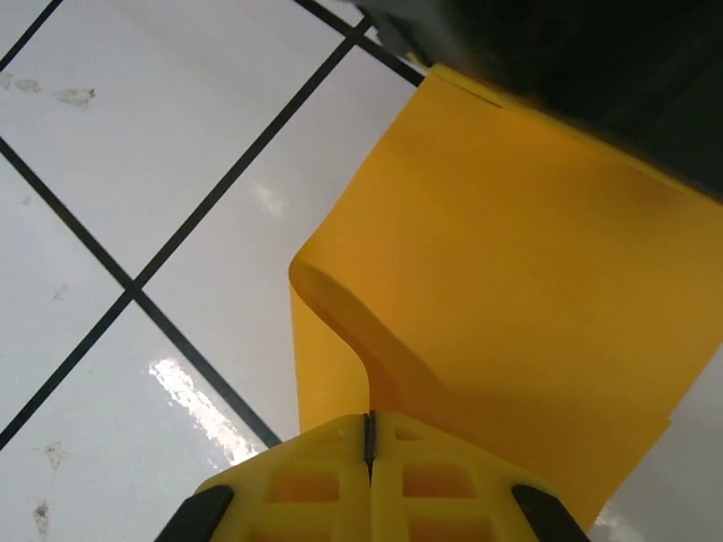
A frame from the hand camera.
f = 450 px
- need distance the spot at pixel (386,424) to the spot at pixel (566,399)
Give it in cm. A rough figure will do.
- 5 centimeters
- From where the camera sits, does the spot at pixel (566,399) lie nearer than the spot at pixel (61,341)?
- Yes
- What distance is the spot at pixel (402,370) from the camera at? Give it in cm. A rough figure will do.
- 11 centimeters
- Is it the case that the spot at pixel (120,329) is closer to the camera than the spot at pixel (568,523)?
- No
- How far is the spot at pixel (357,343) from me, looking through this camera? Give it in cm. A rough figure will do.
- 12 centimeters
